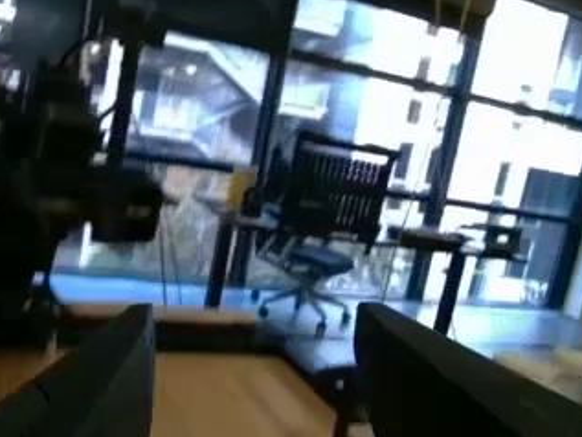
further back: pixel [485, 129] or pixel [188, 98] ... Pixel [485, 129].
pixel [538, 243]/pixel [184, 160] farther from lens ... Pixel [538, 243].
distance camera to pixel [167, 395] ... 0.63 metres.
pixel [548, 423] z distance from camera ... 0.07 metres.
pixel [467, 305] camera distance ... 4.72 metres.
